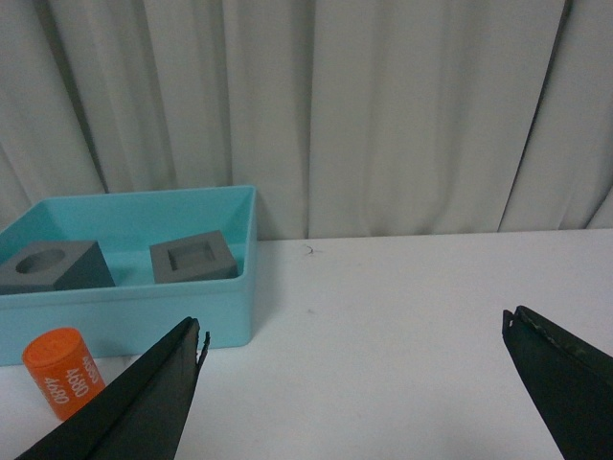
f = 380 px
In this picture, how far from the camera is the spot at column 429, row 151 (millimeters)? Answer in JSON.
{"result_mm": 556}
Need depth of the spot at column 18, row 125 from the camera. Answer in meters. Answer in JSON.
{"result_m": 0.510}
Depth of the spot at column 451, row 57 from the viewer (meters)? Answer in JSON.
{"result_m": 0.489}
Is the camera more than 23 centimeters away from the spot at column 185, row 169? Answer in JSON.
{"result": true}
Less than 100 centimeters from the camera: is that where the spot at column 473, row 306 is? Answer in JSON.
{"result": true}
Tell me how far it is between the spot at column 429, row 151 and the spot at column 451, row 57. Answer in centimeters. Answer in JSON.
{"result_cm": 12.8}
